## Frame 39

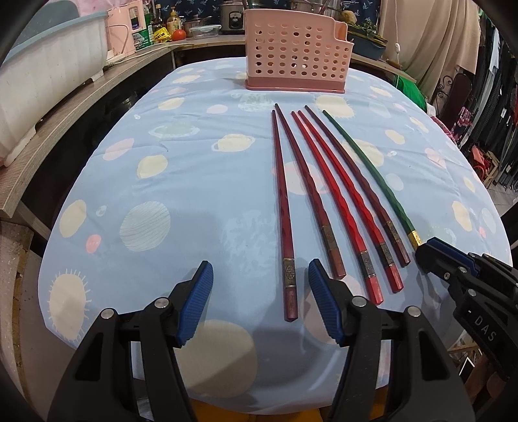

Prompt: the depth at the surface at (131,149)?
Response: approx. 19.8 centimeters

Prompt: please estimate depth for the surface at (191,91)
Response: approx. 29.0 centimeters

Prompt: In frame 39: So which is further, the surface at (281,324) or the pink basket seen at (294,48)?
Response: the pink basket seen at (294,48)

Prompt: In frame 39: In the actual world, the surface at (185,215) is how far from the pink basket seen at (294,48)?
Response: approx. 29.4 centimeters

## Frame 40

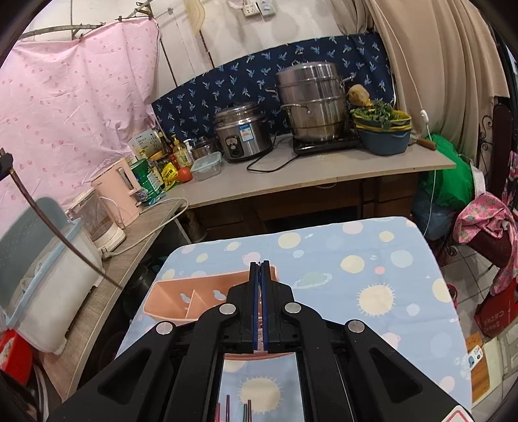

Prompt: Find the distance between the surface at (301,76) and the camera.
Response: approx. 61.6 centimeters

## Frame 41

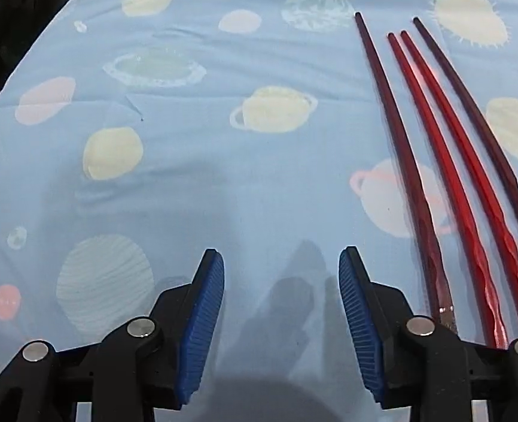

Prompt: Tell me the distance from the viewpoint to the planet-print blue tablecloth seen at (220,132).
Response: approx. 18.3 centimeters

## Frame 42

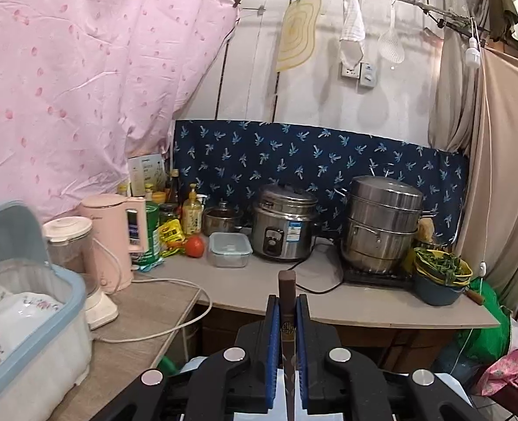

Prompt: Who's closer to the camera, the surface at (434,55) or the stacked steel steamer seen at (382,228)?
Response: the stacked steel steamer seen at (382,228)

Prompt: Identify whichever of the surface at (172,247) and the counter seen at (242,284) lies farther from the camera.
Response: the surface at (172,247)

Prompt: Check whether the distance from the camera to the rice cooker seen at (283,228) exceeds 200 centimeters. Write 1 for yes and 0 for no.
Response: 0

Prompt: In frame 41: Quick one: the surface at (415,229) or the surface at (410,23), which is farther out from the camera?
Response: the surface at (410,23)

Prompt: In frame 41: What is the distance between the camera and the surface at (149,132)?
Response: approx. 18.7 centimeters

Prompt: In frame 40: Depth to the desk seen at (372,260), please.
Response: approx. 34.0 centimeters

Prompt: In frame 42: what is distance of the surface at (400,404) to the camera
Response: approx. 5.3 centimeters

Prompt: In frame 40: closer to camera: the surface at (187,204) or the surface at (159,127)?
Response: the surface at (187,204)

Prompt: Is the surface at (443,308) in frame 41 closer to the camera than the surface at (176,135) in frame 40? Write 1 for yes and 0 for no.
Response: 1

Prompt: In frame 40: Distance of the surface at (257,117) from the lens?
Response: approx. 85.6 centimeters

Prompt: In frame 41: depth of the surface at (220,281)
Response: approx. 12.5 centimeters

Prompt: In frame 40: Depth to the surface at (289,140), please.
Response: approx. 104.4 centimeters

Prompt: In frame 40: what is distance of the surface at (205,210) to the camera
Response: approx. 88.1 centimeters

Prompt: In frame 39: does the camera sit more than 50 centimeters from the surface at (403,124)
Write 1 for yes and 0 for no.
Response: 0

